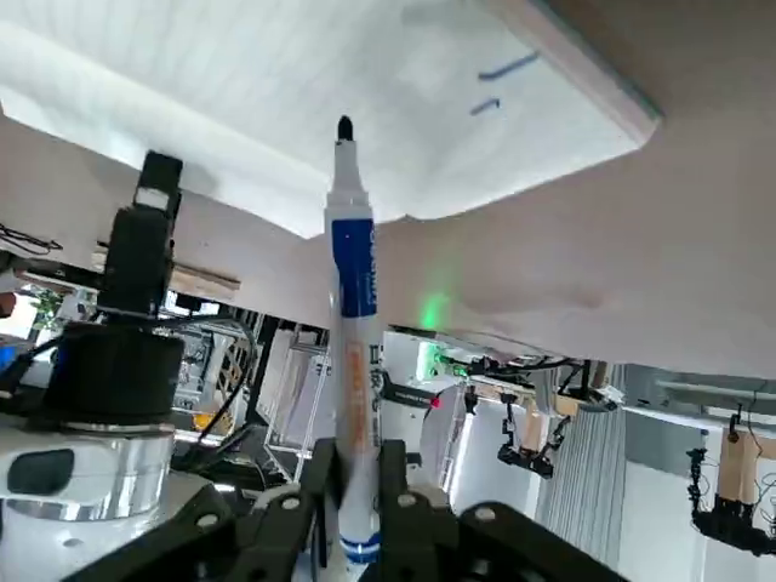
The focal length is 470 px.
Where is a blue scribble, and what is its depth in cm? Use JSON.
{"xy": [531, 57], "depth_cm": 13.2}
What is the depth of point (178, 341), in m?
0.323
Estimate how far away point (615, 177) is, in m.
0.204
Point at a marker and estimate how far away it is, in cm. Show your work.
Pixel: (357, 332)
Opposite edges: (329, 340), (380, 339)
Size in the image = sqrt((380 - 329)^2 + (340 - 339)^2) = 51 px
Real size: about 1.5 cm
Distance = focal length * real size / size in the image = 470 * 1.5 / 51 = 13.8 cm
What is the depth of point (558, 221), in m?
0.265
